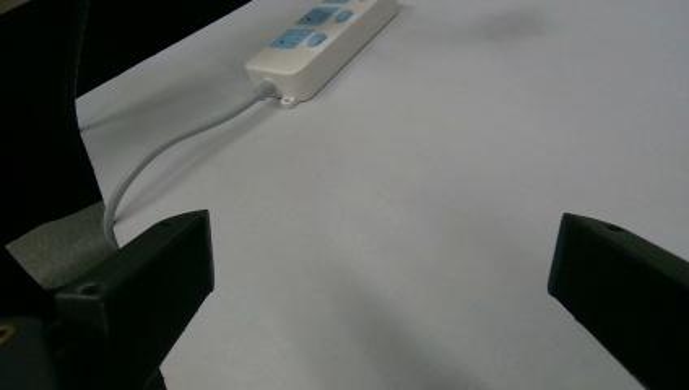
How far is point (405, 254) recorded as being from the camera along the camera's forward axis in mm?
181

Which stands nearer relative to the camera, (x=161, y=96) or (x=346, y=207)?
(x=346, y=207)

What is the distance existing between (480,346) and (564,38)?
230 millimetres

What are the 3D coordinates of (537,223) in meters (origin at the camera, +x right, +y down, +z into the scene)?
(0.093, 0.014, 0.169)

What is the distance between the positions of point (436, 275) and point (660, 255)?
10.6 centimetres

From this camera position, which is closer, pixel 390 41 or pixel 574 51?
pixel 574 51

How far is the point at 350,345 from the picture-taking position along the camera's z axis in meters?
0.16

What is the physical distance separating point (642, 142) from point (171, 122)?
375 mm

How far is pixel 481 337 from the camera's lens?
0.476 feet

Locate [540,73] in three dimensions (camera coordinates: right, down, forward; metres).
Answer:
(0.132, -0.081, 0.237)

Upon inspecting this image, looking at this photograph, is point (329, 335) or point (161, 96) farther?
point (161, 96)

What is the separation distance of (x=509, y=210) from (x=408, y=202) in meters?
0.05

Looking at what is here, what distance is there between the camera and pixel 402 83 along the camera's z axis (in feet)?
0.91

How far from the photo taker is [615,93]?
205 mm

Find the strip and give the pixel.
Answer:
(325, 38)

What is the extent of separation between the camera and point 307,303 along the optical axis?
18.0 centimetres

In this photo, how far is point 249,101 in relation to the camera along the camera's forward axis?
30.1cm

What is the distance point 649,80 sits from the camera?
0.20 metres
